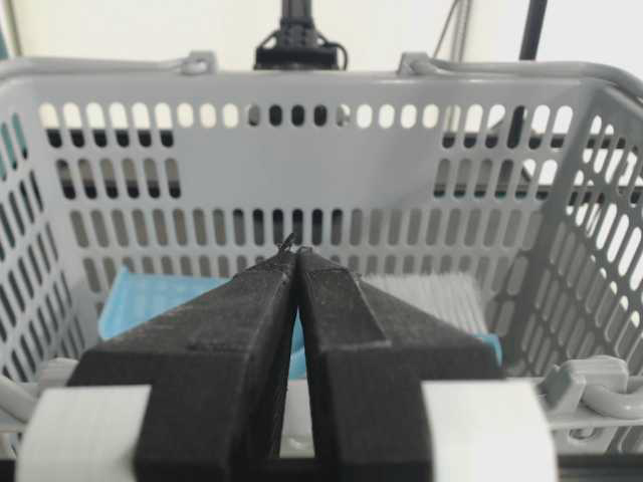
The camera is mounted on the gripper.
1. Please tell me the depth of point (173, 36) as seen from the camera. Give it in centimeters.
103.0 centimeters
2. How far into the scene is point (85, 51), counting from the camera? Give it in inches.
41.3 inches
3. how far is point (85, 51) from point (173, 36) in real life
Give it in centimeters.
15.1 centimeters
